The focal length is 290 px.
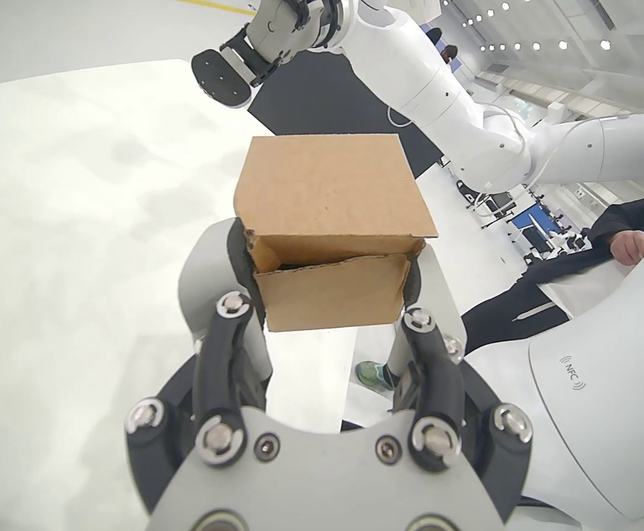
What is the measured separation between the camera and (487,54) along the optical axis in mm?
6510

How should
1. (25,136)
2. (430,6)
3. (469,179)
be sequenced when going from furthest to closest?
(430,6)
(469,179)
(25,136)

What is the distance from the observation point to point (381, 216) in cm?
11.0

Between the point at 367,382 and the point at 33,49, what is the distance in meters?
2.152

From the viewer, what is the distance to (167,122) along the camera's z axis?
46.5cm

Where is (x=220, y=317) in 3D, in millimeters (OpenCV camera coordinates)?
(-29, 15, 83)

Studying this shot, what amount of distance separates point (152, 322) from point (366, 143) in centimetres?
28.1

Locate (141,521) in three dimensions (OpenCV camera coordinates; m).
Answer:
(-0.138, 0.196, 0.213)

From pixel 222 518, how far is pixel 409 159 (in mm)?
1271

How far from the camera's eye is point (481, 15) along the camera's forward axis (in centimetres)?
605.6

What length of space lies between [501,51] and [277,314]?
928.4cm

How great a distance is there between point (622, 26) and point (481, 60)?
3.089m

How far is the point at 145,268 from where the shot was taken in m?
0.323

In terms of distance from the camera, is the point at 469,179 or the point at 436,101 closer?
the point at 436,101

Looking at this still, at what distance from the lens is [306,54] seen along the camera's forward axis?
1.016 m

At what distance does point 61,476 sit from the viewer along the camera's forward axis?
19.9 centimetres

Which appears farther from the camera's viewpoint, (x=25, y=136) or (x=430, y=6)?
(x=430, y=6)

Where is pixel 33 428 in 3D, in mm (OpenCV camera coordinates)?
(-216, 122, 203)

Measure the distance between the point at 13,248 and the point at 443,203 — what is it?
195.84 inches

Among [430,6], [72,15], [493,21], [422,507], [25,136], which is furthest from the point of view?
[493,21]

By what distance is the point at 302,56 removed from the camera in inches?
40.30

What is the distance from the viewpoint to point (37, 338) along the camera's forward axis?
233 mm

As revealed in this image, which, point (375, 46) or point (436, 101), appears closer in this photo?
point (375, 46)
